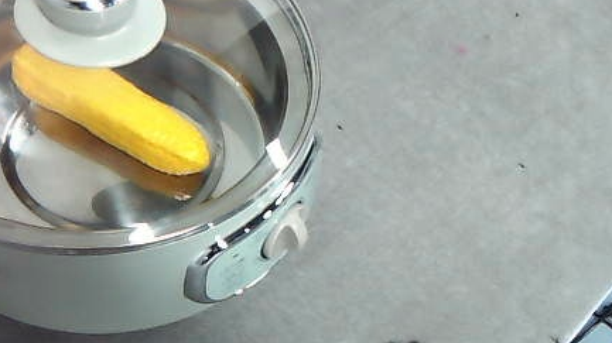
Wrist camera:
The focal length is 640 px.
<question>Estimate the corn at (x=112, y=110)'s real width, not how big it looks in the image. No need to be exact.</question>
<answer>4 centimetres, roughly.</answer>
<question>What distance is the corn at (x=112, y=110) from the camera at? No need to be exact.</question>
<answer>Around 39 centimetres.</answer>
